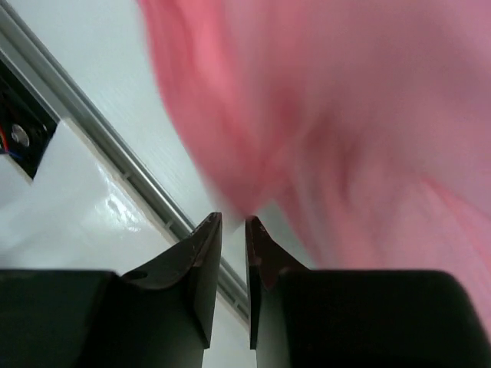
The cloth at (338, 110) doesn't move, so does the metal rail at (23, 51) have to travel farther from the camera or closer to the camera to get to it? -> Closer.
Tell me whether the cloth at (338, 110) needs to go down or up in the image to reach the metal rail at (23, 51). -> Up.
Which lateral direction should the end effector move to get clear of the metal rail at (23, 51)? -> Right.
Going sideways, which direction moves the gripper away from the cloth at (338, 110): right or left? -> Left.
